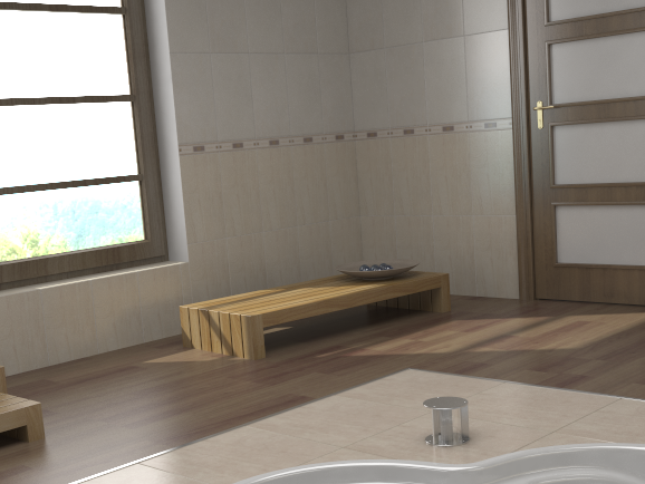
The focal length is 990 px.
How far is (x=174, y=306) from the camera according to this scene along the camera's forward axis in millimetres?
5570

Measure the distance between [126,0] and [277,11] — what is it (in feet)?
3.35

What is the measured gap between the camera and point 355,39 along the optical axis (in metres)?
6.57

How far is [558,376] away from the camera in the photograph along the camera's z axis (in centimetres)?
409

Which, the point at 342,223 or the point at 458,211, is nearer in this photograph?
the point at 458,211

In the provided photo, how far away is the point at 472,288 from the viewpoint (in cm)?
618

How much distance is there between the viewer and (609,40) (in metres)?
5.43

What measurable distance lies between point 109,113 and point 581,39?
8.54 ft

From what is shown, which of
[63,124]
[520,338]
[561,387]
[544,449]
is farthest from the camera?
[63,124]

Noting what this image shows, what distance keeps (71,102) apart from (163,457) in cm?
256

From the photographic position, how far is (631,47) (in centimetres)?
535

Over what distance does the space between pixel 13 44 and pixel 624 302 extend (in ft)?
11.6

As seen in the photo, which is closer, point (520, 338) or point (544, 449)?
point (544, 449)

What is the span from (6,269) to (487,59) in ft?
9.81

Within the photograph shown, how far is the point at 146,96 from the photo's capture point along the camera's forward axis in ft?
18.4

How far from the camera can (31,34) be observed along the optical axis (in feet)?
16.7

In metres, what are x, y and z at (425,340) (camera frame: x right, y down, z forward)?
(0.52, 0.50, 4.96)

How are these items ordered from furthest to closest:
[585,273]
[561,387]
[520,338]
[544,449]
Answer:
[585,273] → [520,338] → [561,387] → [544,449]

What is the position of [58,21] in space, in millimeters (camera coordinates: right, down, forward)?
(-1390, -1158, 5218)

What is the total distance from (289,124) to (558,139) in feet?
5.35

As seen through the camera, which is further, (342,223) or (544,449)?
(342,223)

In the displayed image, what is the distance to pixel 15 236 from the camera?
5.04 m

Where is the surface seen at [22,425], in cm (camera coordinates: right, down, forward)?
(-112, 68, 360)
